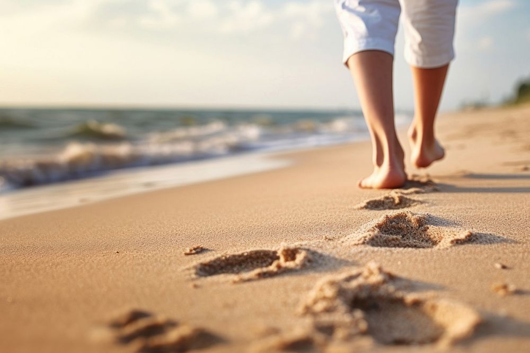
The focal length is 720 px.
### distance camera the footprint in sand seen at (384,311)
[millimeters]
The depth is 1036mm.

